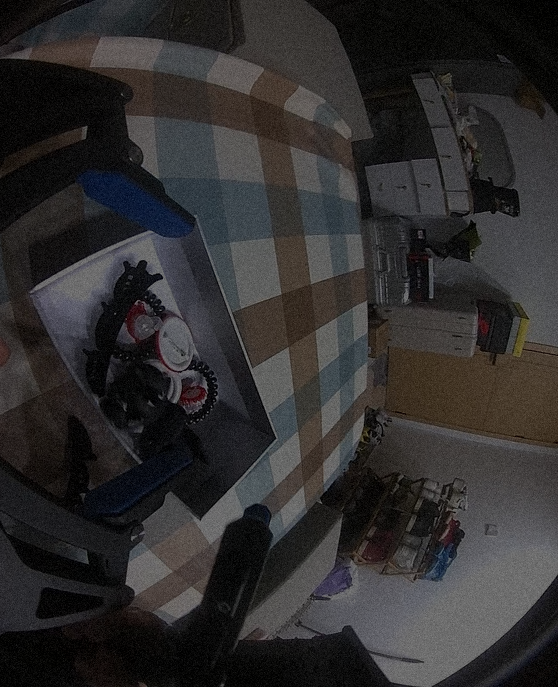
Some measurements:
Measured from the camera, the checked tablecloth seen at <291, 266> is 30.2 cm away.
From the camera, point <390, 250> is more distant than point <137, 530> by 111.2 cm.
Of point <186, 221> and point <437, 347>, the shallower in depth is point <186, 221>.
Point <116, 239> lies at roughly 15.4 cm from the camera.
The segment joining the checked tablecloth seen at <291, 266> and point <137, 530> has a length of 29.2 cm.
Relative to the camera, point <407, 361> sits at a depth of 203.2 cm.
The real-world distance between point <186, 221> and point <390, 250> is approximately 133.9 cm.
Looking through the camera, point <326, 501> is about 138.4 cm away.
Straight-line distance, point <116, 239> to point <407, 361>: 231.0 cm.
